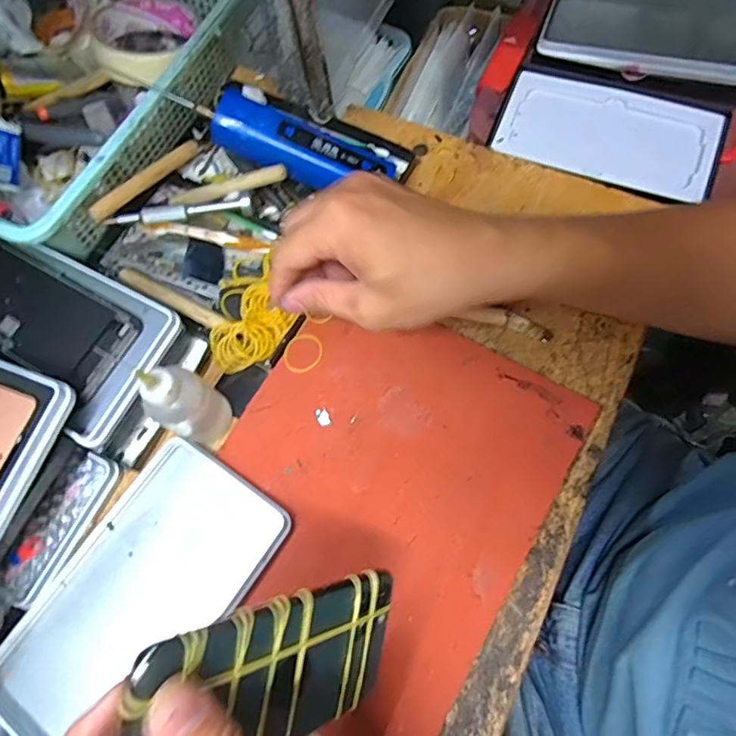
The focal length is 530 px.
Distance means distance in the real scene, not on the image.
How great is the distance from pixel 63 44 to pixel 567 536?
549mm

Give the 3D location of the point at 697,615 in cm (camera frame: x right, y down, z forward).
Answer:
(19.2, 14.5, 31.1)

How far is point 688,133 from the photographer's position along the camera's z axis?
1.407ft

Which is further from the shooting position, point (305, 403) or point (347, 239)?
point (305, 403)

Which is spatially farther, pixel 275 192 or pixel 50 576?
pixel 275 192

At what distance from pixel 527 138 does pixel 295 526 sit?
0.36m

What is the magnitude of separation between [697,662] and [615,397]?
159mm

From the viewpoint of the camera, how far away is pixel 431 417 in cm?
35.7

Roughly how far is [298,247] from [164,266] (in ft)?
0.56

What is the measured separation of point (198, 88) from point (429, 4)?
1.172 ft

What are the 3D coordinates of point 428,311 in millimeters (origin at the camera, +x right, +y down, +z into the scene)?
(31, -29, 276)

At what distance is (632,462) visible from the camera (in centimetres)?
48.8

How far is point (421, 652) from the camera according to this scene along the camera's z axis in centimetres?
31.4

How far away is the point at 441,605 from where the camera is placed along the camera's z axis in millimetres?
319

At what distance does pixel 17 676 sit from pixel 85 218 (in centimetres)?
30.1

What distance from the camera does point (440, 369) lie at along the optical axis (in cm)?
36.5

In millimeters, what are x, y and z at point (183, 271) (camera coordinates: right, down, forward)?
(-138, -72, 400)

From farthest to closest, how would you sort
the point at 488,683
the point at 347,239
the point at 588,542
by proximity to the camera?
the point at 588,542, the point at 488,683, the point at 347,239

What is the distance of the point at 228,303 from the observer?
384mm

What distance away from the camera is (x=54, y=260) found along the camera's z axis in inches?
14.76

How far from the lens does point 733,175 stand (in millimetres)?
428

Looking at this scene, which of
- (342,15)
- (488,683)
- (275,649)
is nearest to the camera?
(275,649)

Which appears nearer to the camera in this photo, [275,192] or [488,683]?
[488,683]
